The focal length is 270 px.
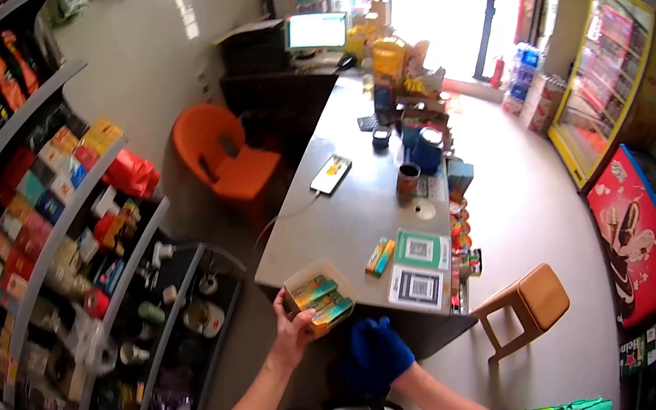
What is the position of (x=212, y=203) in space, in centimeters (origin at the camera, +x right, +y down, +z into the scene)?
(-66.9, -1.7, 147.7)

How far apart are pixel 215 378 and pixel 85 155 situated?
1.092m

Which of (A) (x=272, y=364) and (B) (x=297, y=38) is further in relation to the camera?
(B) (x=297, y=38)

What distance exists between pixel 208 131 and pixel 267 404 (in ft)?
4.304

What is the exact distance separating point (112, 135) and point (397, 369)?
848 mm

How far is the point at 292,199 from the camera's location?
2.517ft

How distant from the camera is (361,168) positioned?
84.7 cm

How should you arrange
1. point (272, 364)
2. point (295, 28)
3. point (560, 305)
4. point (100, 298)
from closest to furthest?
point (272, 364)
point (100, 298)
point (560, 305)
point (295, 28)

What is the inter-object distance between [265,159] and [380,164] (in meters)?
0.746

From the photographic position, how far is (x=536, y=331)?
791 mm

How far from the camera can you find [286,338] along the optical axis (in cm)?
38.4

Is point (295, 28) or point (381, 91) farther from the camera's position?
point (295, 28)

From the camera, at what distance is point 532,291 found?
84.9 cm

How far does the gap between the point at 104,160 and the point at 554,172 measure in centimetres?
279.3

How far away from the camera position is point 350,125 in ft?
3.237

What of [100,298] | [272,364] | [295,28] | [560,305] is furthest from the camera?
[295,28]

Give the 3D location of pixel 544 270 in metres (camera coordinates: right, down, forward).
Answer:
(0.958, 0.264, 0.880)

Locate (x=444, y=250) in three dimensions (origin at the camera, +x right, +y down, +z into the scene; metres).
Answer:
(0.307, 0.114, 0.654)

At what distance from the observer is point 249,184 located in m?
1.287

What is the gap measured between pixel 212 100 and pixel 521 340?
207.8 cm

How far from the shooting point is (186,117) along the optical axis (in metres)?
1.125

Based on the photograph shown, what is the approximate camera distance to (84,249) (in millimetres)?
566

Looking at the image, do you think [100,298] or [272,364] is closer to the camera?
[272,364]
